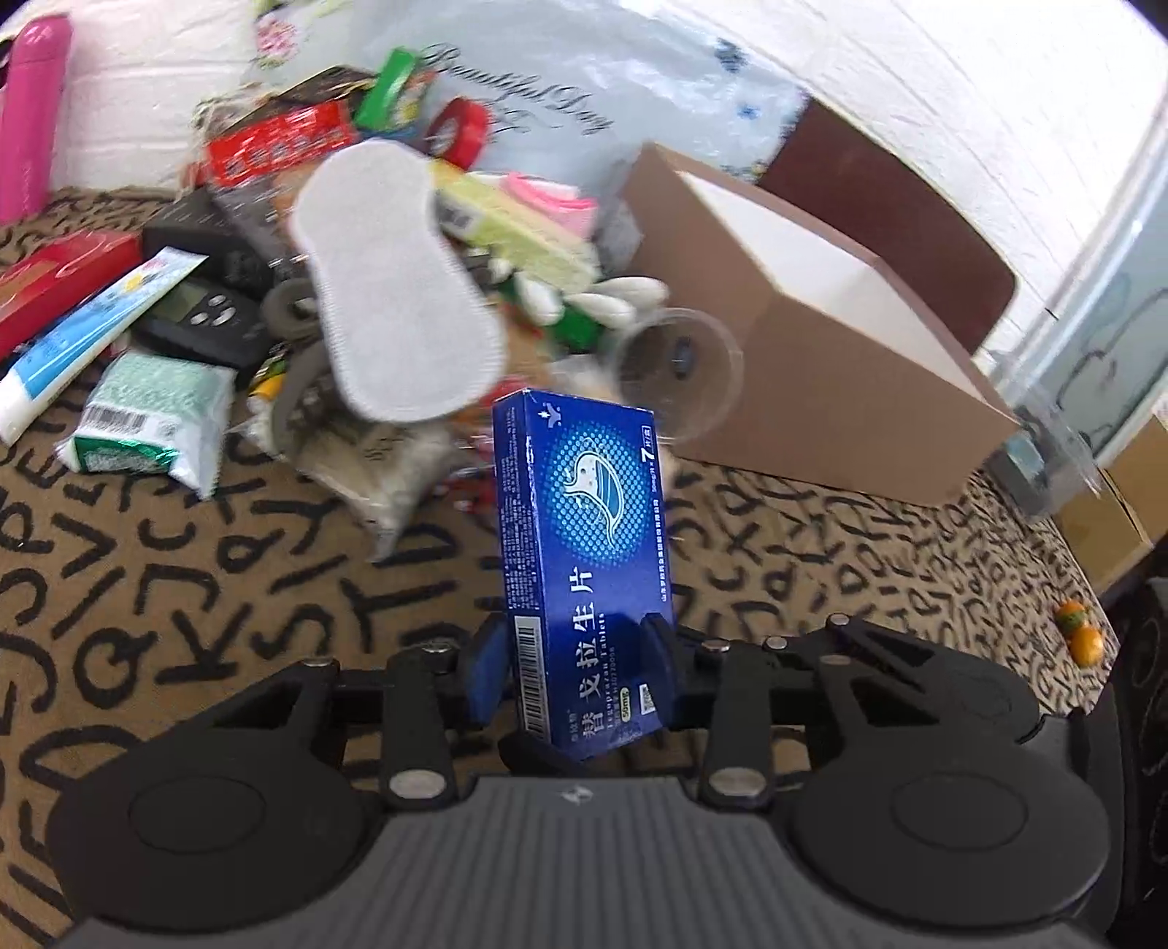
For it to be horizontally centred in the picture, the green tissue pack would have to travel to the right.
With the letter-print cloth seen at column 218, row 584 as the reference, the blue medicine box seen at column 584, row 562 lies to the right in the picture.
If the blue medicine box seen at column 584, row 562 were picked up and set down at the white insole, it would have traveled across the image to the left.
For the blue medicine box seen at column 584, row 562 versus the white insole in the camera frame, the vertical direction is down.
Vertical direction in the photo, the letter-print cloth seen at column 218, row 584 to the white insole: up.
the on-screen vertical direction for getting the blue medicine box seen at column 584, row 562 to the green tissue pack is up
